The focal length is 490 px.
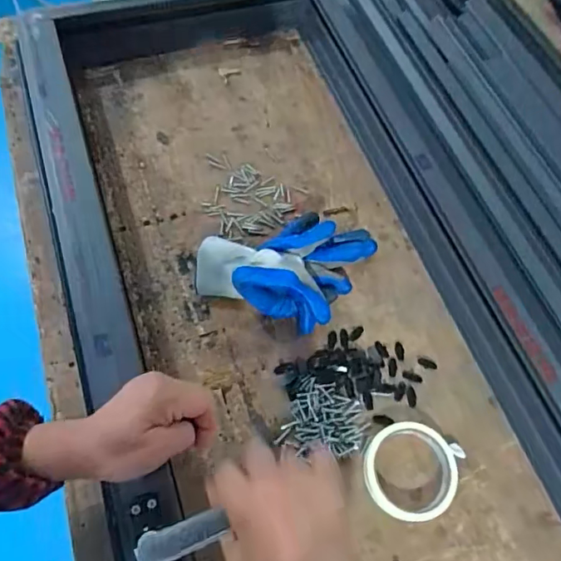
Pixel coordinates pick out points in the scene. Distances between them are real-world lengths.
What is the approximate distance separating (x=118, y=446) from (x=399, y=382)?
0.313m

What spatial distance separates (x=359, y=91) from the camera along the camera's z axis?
2.486 ft

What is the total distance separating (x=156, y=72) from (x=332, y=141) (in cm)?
29.3

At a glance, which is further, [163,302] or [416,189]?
[416,189]

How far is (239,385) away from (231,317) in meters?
0.079

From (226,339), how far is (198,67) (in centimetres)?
44.3

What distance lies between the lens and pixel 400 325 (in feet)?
1.920

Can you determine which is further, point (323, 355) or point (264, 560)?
point (323, 355)

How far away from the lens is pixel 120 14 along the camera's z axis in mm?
710

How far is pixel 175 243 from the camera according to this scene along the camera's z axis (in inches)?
24.24

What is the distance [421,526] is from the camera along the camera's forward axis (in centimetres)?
49.3

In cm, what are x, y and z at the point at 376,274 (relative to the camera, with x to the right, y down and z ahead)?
(12.0, -0.7, 61.3)

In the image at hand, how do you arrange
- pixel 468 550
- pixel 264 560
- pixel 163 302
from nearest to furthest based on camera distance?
1. pixel 264 560
2. pixel 468 550
3. pixel 163 302

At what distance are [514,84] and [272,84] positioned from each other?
35.8 centimetres

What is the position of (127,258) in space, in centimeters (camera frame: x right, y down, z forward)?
(-18.7, -2.6, 60.0)

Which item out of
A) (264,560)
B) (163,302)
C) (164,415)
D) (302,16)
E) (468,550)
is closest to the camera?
(264,560)

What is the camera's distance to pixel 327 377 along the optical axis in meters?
0.547

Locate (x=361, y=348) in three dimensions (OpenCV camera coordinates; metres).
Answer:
(0.094, 0.079, 0.568)

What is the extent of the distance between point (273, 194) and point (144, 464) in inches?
14.93

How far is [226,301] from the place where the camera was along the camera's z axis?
0.575m

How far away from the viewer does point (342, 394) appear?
1.776 feet

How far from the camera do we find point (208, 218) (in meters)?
0.635

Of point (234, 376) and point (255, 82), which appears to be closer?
point (234, 376)
